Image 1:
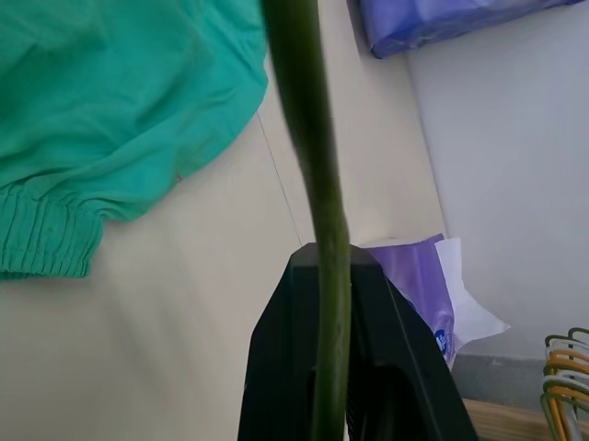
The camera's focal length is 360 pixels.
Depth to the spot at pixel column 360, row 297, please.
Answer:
0.068 metres
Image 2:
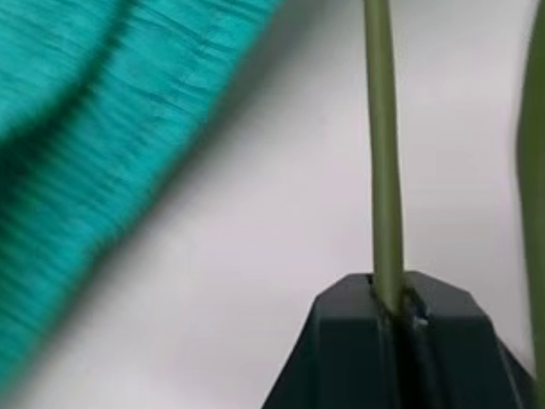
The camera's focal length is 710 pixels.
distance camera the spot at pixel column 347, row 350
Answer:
0.069 metres
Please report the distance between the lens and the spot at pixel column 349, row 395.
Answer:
0.064 metres
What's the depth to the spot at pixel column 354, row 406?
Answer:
0.063 metres
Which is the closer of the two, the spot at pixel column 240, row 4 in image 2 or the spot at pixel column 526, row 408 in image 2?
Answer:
the spot at pixel column 526, row 408 in image 2
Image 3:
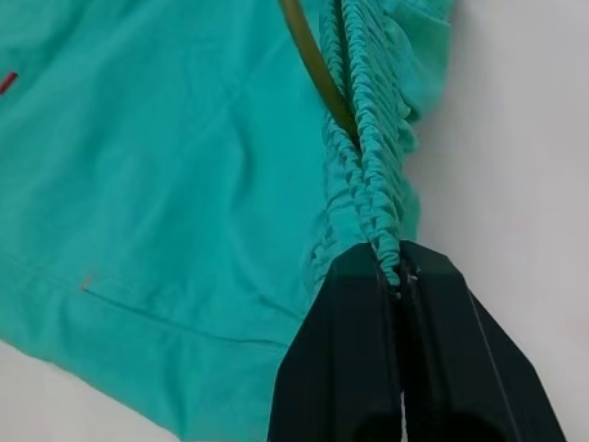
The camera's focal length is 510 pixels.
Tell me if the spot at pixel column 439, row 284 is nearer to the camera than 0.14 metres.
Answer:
yes
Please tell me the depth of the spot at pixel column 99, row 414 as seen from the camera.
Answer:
0.189 metres
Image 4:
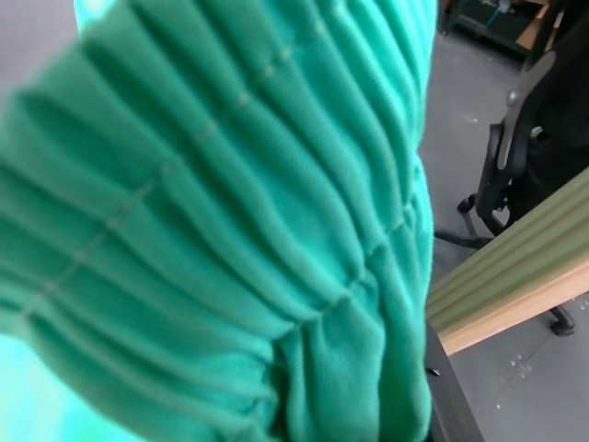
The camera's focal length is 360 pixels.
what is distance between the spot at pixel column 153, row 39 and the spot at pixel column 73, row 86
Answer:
0.024 metres
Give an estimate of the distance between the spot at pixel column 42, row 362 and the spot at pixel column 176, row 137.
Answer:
0.071 metres
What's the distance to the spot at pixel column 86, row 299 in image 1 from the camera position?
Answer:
0.133 metres
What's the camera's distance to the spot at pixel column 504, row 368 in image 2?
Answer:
0.065 metres
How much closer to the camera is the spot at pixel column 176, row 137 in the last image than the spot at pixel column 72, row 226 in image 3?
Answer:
0.110 metres
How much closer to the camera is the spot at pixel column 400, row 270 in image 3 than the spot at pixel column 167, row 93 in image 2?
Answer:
0.035 metres
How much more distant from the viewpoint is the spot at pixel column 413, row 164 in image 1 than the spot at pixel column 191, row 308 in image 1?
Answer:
0.370 metres
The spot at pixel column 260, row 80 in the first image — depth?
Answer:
0.225 metres
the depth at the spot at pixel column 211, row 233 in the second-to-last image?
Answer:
0.205 metres
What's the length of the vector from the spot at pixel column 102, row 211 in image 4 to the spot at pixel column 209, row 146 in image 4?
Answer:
0.034 metres
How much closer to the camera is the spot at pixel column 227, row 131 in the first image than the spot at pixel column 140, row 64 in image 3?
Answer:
0.035 metres
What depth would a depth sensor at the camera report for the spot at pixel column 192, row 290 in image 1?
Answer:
0.177 metres
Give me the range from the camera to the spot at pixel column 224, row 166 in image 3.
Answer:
0.215 metres
